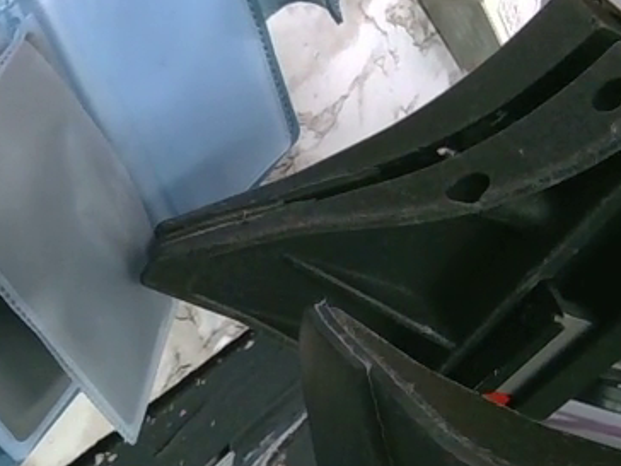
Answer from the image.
(1) quick q: the point at x=470, y=308 farther from cam than the point at x=202, y=330?
Solution: No
(2) Quick one: depth of the point at x=391, y=434 in m? Number only.
Solution: 0.097
(3) Taking depth into account, what's the distance between the point at x=82, y=422 and the point at x=202, y=330 in m? Number only.
Solution: 0.064
(4) The point at x=604, y=280 nearer to the lens than the point at x=471, y=451?
Solution: No
